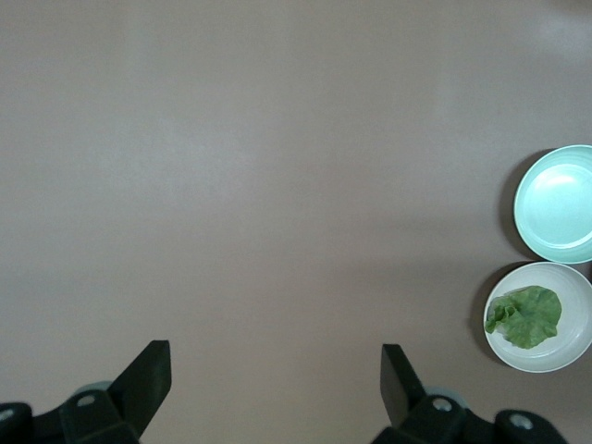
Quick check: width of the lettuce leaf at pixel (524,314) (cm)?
12.3cm
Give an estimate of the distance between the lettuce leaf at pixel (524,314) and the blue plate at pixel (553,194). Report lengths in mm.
214mm
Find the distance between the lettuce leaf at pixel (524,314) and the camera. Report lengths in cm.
62.3cm
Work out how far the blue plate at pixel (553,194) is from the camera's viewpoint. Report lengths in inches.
23.9in
